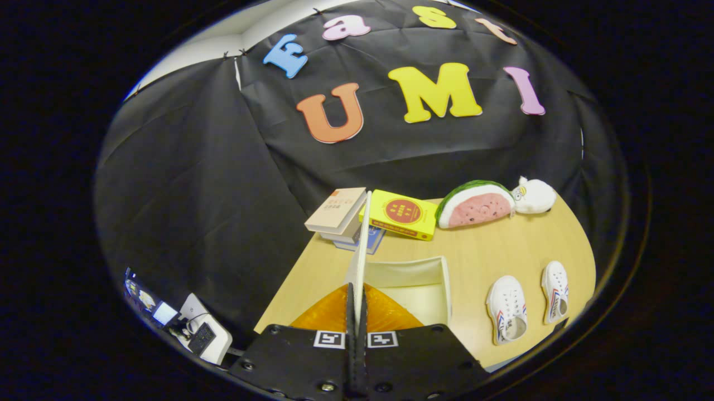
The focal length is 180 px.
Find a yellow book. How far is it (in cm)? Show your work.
Location: (403, 213)
Endpoints: (371, 207), (435, 223)
Size in the image = √((435 − 371)² + (223 − 207)²) = 66 px
True size ≈ 23.5 cm
Distance from the camera = focal length × true size ÷ size in the image = 180 × 23.5 ÷ 66 = 64.1 cm
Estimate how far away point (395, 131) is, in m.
0.735
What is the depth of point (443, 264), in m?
0.324
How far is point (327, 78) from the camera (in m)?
0.645
